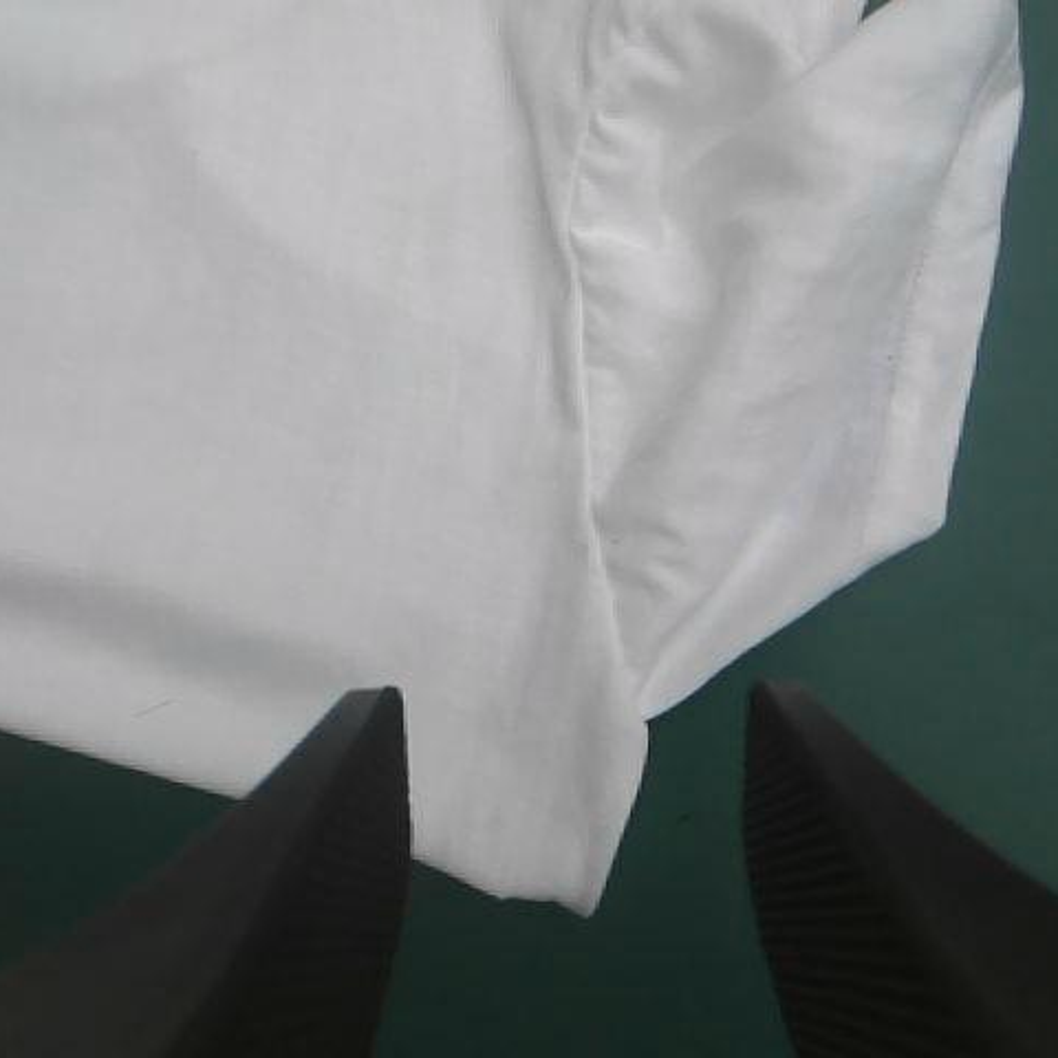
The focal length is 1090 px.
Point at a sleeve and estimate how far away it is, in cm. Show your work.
Location: (790, 177)
Opposite edges: (583, 358), (973, 358)
Apparent size = 973 - 583 = 390 px
Physical size: about 10.2 cm
Distance from the camera = focal length * physical size / apparent size = 1090 * 10.2 / 390 = 28.5 cm
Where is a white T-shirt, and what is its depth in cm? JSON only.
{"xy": [477, 353], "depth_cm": 29.5}
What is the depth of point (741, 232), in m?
0.271
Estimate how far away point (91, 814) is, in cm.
30.2
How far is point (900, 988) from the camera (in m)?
0.072
